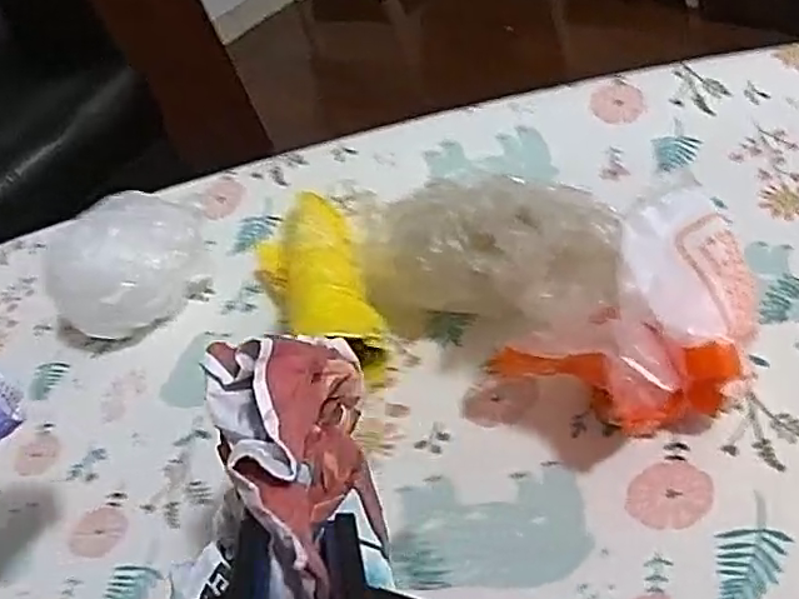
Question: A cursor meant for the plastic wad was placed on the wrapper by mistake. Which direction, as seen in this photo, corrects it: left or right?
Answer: Left

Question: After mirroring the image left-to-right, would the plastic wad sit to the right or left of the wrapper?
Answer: Right

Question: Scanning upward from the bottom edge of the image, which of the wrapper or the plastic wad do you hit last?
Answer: The plastic wad

